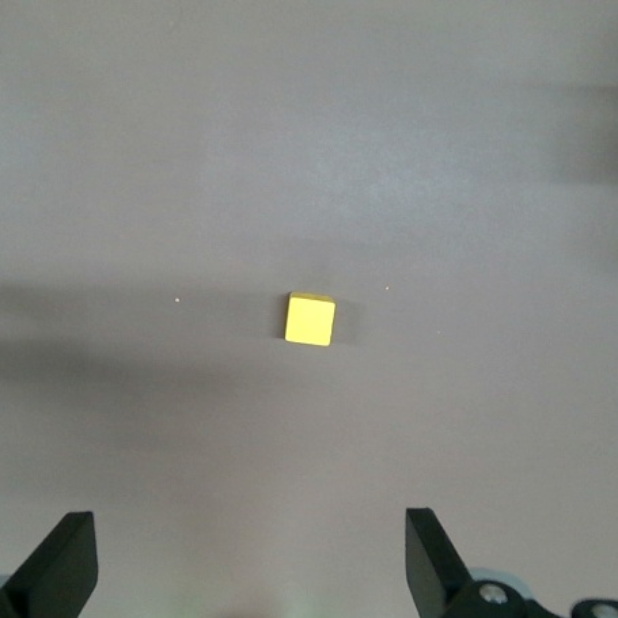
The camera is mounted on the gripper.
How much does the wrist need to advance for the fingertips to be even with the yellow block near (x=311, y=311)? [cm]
40.8
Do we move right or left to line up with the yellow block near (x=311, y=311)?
right
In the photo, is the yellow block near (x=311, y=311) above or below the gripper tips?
above
